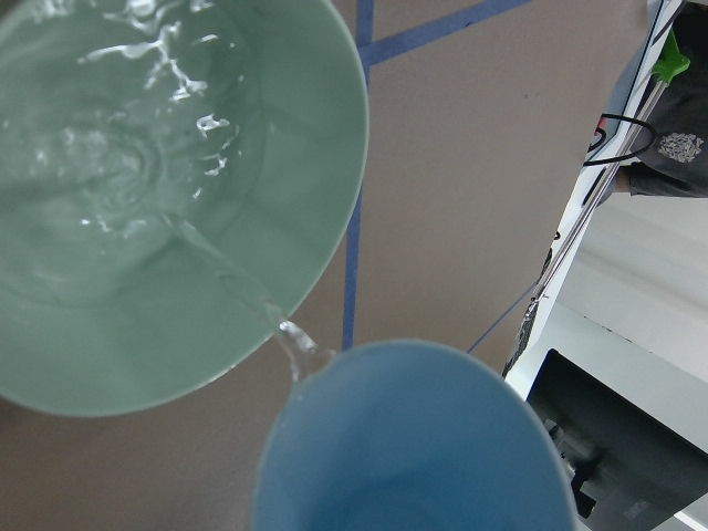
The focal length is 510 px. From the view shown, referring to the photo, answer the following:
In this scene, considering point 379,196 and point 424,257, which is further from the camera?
point 424,257

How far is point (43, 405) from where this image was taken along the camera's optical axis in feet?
0.385

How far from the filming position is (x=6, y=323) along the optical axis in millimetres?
126

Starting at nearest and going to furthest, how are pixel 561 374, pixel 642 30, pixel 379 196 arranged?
pixel 379 196 → pixel 642 30 → pixel 561 374

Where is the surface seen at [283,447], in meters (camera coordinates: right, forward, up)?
(-0.021, 0.149, -0.054)

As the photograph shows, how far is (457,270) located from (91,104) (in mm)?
335

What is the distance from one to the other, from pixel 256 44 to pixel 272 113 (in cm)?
2.4

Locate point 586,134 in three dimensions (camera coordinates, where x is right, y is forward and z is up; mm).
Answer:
(243, 533, 135)

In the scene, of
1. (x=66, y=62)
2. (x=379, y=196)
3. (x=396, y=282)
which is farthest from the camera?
(x=396, y=282)

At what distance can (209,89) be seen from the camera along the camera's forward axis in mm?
160

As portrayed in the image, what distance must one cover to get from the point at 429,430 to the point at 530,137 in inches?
12.16

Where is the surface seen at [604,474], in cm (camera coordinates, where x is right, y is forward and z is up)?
(46.7, 94.9, -39.3)

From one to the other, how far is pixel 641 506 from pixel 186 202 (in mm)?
1040

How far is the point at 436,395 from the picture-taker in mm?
168

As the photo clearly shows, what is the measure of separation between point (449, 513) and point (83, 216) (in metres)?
0.150

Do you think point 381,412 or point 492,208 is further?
point 492,208

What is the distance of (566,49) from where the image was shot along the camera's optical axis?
0.382 metres

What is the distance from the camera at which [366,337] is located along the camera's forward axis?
1.152 ft

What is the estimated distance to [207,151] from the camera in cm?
17.0

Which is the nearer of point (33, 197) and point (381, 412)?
point (33, 197)

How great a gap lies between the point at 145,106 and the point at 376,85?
0.113 m

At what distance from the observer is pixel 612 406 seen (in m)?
0.870

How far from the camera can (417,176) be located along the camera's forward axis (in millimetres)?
298
